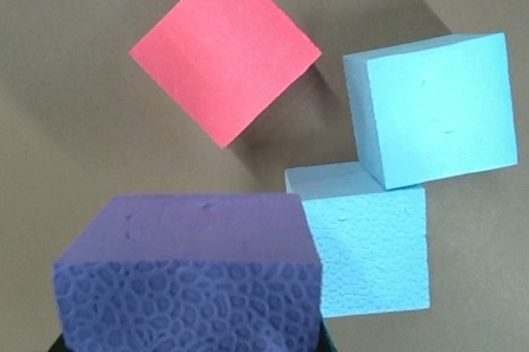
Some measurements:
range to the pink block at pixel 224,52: 24 cm
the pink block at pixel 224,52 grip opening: 6 cm
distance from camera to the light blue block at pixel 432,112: 24 cm
